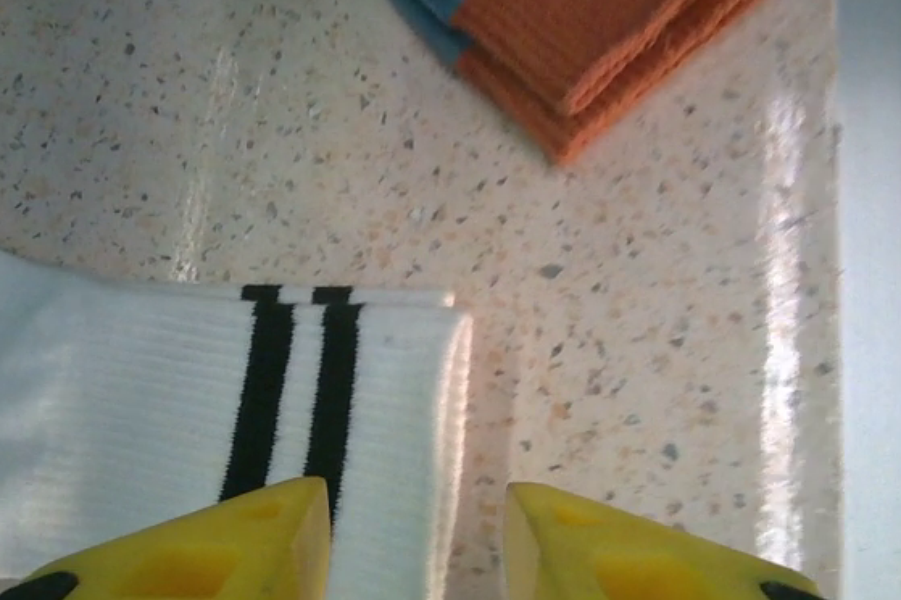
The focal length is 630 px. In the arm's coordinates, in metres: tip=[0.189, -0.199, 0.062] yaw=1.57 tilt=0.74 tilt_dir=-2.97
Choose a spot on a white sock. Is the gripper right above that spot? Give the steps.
White sock: at (68, 404)
Going straight down, the gripper lands at: (451, 493)
Error right in the picture ≈ -0.099 m
Error up in the picture ≈ 0.021 m
Picture right, in the arm's axes = (cos(yaw), sin(yaw)) = (cos(1.57), sin(1.57)) = (0.001, 1.000)
Picture up, in the arm's axes = (-sin(yaw), cos(yaw)) = (-1.000, 0.001)
Move = error right × picture right + error up × picture up = -0.099 × (0.001, 1.000) + 0.021 × (-1.000, 0.001) = (-0.021, -0.099) m
Target = tip + move = (0.189, -0.199) + (-0.021, -0.099) = (0.168, -0.298) m
Distance to move = √((-0.021)² + (-0.099)²) = 0.101 m
Lined up (within 0.02 m)? 0.101 ≥ 0.02, so no
